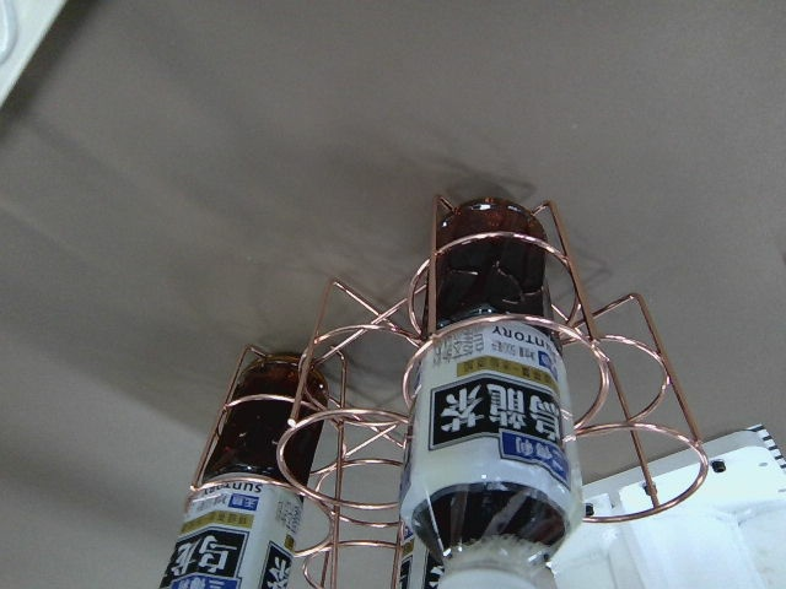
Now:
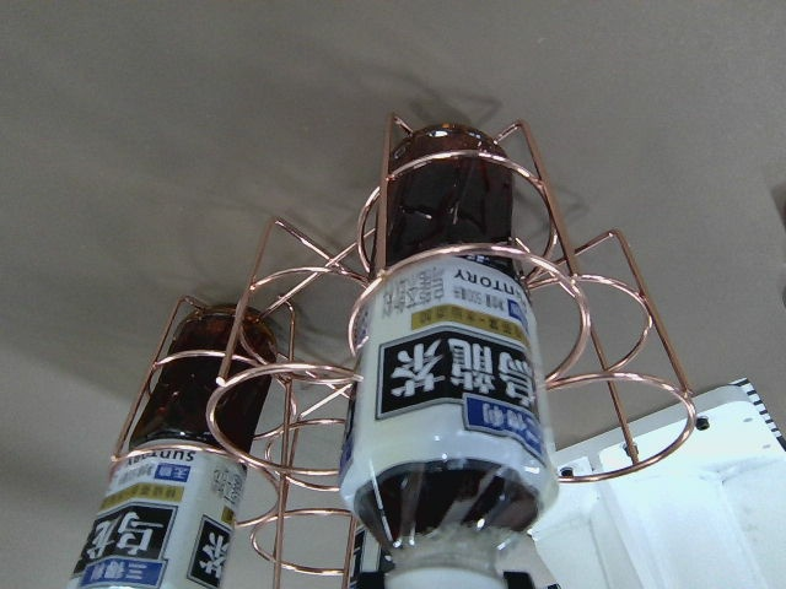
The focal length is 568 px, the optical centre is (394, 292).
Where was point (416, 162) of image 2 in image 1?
[460, 241]
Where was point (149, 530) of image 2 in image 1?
[225, 552]
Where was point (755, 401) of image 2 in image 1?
[770, 447]
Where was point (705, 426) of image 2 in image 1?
[721, 469]
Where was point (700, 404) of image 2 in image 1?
[718, 447]
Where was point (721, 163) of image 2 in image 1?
[733, 236]
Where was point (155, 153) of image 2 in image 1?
[233, 220]
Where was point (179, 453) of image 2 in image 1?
[249, 485]
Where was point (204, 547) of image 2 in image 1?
[270, 569]
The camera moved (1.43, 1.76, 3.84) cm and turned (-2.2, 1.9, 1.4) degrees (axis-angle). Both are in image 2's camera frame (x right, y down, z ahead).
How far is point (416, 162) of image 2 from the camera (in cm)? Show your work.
Match in image 1: (460, 241)
Lens distortion: small
Without the rotation = (460, 241) rotated by (2.2, -1.9, -1.4) degrees = (440, 218)
Disparity in y = 218 - 162 = 56 px
Pixels from centre = 218 - 292 = -74 px
Depth = (focal length * move down - pixels from centre * move ahead) / disparity = (568 * 1.76 - (-74) * 3.84) / 56 = (999.68 - (-284.16)) / 56 = 1283.84 / 56 = 22.9 cm
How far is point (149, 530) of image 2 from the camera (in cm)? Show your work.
Match in image 1: (225, 552)
Lens distortion: small
Without the rotation = (225, 552) rotated by (2.2, -1.9, -1.4) degrees = (213, 533)
Disparity in x = 213 - 149 = 64 px
Pixels from centre = 213 - 394 = -181 px
Depth = (focal length * move right - pixels from centre * move ahead) / disparity = (568 * 1.43 - (-181) * 3.84) / 64 = (812.24 - (-695.04)) / 64 = 1507.28 / 64 = 23.6 cm
